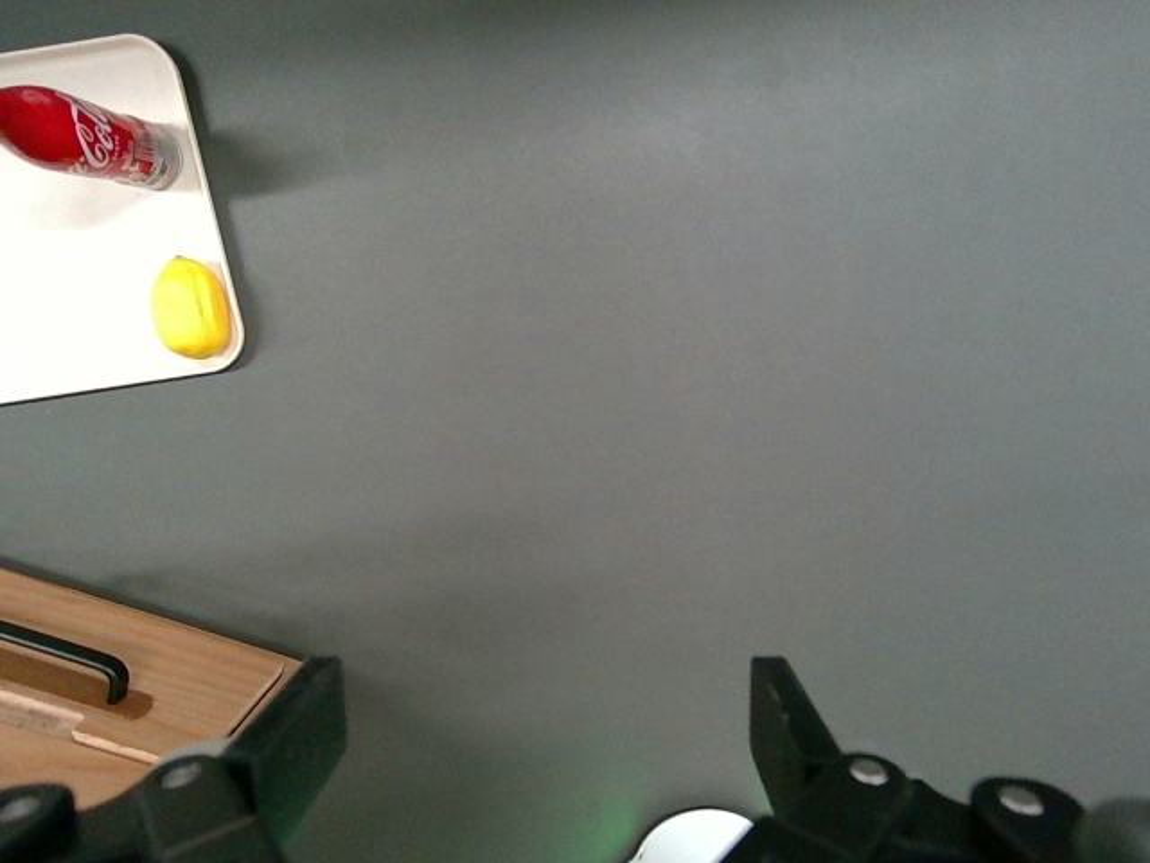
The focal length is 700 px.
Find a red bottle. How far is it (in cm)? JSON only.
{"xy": [79, 132], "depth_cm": 46.0}
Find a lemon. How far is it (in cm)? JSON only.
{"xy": [193, 308], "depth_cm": 55.7}
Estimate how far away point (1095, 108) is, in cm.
55.9
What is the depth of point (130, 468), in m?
0.62
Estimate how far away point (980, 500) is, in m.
0.63
